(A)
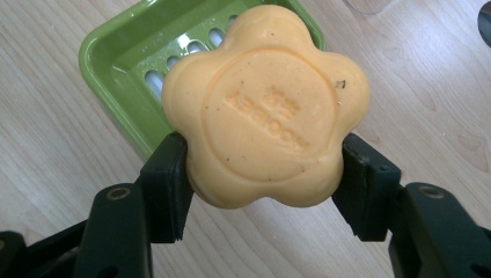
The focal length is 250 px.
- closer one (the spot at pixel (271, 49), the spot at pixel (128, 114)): spot at pixel (271, 49)
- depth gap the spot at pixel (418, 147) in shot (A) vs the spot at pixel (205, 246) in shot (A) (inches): 1.1
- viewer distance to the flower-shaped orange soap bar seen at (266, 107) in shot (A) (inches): 2.7
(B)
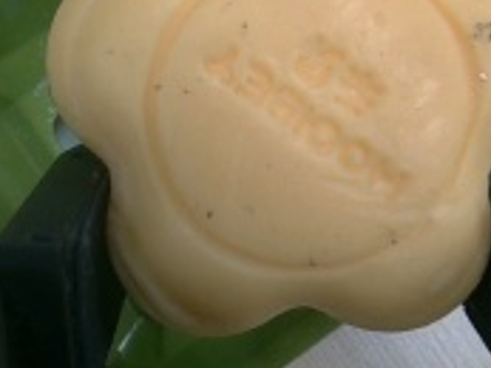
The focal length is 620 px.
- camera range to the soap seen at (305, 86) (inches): 2.6
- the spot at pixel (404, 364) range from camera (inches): 6.0
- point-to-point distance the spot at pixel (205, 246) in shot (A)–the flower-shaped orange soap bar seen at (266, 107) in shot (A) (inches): 5.0
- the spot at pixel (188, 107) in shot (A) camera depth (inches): 2.7
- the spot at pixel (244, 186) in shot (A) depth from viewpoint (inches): 2.7
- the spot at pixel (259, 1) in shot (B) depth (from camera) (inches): 2.5
